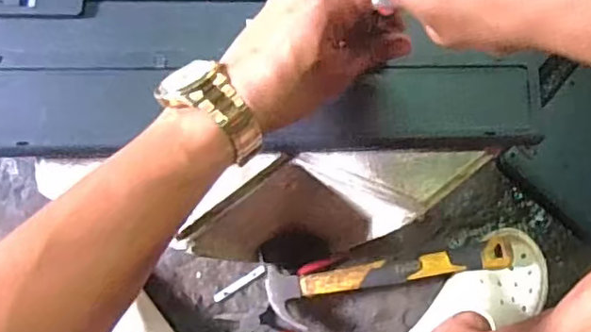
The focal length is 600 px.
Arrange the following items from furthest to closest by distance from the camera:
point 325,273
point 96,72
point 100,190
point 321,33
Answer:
point 325,273, point 96,72, point 321,33, point 100,190

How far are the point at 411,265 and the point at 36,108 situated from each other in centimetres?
40.9

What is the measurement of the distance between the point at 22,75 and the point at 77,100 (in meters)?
0.042

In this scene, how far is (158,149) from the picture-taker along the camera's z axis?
0.343 metres

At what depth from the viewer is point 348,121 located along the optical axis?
459 mm

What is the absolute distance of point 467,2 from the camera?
0.228 meters

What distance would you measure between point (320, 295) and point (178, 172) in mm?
389

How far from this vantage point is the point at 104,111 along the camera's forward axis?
1.500 ft

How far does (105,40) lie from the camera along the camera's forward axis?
46.3 centimetres

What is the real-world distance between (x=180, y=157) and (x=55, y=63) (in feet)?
0.583

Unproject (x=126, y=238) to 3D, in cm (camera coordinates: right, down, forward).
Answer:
(-8.6, 3.7, 31.7)

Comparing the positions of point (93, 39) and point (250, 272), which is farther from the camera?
point (250, 272)

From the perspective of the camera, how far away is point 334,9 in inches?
14.29

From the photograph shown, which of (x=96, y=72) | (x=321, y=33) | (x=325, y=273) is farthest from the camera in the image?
(x=325, y=273)

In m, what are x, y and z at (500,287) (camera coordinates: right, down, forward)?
(0.232, 0.137, 0.662)

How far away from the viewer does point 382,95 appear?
18.61 inches

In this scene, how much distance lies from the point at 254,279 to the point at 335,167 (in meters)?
0.268

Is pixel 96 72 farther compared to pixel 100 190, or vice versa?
pixel 96 72

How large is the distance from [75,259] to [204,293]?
406mm

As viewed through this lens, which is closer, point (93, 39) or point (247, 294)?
point (93, 39)

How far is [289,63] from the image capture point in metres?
0.360

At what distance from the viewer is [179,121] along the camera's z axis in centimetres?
35.5

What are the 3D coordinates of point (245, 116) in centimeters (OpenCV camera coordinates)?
(-2.9, -2.9, 36.2)
